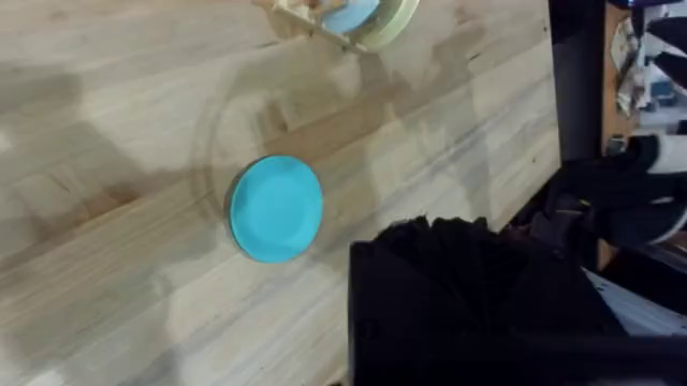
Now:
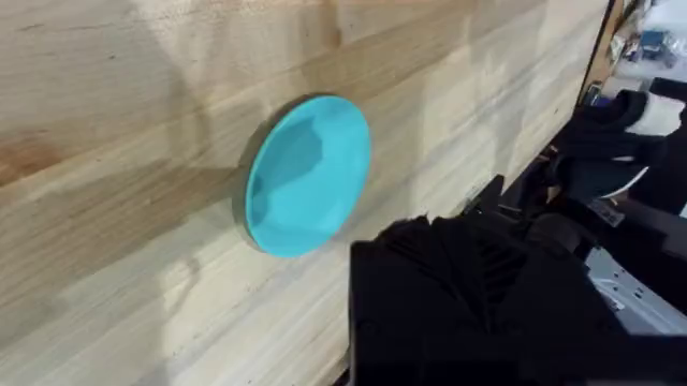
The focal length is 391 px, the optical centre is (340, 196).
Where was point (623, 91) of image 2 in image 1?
[631, 138]
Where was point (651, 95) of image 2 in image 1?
[661, 137]
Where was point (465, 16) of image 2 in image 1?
[386, 102]
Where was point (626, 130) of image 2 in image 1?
[649, 172]
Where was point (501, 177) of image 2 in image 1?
[484, 218]
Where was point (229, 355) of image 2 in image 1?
[243, 338]
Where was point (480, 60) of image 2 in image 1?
[414, 128]
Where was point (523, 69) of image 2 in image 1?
[468, 130]
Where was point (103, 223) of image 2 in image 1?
[158, 231]
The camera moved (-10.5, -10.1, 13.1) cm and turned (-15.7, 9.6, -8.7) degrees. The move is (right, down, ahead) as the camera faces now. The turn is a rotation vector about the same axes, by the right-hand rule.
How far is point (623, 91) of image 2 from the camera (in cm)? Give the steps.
Match in image 1: (631, 138)
Lens distortion: small
With the camera's turn undone = (631, 138) rotated by (15.7, -9.6, 8.7) degrees = (567, 74)
Shift in x = 567 - 623 = -56 px
Pixels from centre = 567 - 340 = 227 px
Depth = (focal length × move right - pixels from centre × move ahead) / shift = (391 × (-10.5) - 227 × 13.1) / (-56) = (-4105.5 - 2973.7) / (-56) = -7079.2 / (-56) = 126.4 cm
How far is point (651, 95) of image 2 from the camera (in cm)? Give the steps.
Match in image 1: (661, 137)
Lens distortion: small
With the camera's turn undone = (661, 137) rotated by (15.7, -9.6, 8.7) degrees = (591, 78)
Shift in x = 591 - 651 = -60 px
Pixels from centre = 591 - 340 = 251 px
Depth = (focal length × move right - pixels from centre × move ahead) / shift = (391 × (-10.5) - 251 × 13.1) / (-60) = (-4105.5 - 3288.1) / (-60) = -7393.6 / (-60) = 123.2 cm
